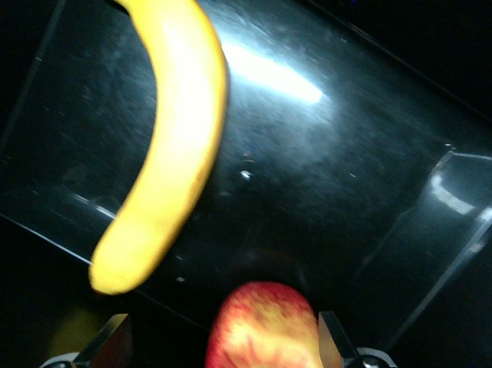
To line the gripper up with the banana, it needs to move 2.4 centimeters to the left.
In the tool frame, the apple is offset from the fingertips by 1.8 centimeters to the right, 1.3 centimeters down and 0.5 centimeters back.
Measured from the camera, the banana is 15.4 centimeters away.
